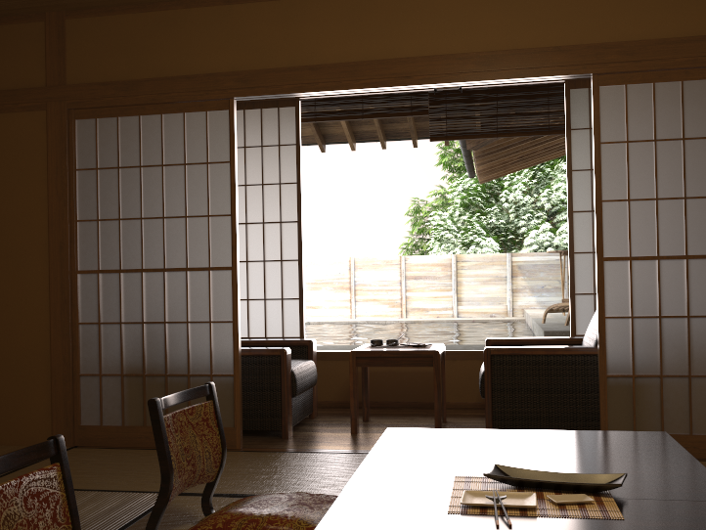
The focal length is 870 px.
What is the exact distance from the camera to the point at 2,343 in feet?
16.3

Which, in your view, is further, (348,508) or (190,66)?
(190,66)

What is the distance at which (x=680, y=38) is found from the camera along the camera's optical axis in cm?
437

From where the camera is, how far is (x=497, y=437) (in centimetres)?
305

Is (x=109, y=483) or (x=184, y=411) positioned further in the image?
(x=109, y=483)

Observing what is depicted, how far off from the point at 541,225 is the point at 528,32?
11806mm

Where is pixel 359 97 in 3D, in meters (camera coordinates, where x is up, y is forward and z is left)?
(1.24, 6.41, -0.05)

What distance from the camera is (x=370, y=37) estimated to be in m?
4.64

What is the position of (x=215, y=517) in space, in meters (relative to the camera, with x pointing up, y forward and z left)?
(-0.82, 2.79, 0.45)

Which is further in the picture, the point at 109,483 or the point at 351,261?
the point at 351,261

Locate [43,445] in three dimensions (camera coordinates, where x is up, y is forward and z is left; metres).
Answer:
(-0.44, 2.06, 0.75)

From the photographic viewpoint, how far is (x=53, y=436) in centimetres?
211

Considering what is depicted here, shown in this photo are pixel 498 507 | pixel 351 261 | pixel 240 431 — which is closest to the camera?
pixel 498 507

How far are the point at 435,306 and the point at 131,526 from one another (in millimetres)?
9293

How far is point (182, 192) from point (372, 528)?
7739 millimetres

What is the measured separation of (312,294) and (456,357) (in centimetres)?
654

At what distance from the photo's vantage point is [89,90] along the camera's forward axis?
16.0ft

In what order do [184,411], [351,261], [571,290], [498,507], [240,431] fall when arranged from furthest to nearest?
[351,261] > [571,290] > [240,431] > [184,411] > [498,507]

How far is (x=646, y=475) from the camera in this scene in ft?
8.02

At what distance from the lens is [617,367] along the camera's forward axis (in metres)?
7.11

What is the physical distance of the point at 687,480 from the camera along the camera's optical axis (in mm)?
2380

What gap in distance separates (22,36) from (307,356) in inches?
105

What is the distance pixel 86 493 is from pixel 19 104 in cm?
240
